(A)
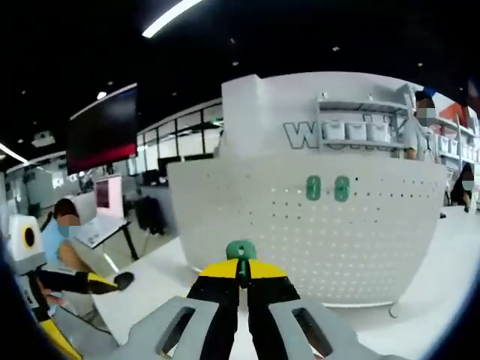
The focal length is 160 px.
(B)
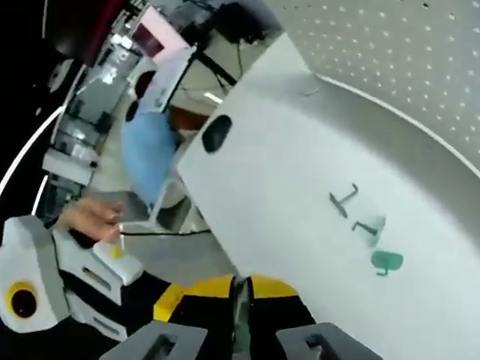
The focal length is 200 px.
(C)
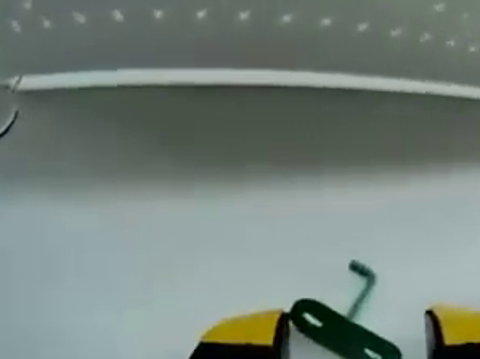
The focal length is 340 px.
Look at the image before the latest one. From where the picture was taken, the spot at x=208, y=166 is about 0.5m away.
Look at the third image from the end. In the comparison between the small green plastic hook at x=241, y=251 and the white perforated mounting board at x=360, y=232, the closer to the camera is the small green plastic hook.
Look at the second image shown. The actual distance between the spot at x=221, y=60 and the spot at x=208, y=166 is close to 2.6m.
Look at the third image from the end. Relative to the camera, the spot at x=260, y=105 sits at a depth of 2.5m.
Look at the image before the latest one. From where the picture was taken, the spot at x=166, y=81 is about 0.6m away.
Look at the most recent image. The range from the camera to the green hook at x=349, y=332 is 0.1m.
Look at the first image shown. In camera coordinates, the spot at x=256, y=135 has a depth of 2.6m.
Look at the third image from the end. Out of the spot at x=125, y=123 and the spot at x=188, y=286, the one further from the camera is the spot at x=125, y=123.
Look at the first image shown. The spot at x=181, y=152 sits 4.4m from the camera.
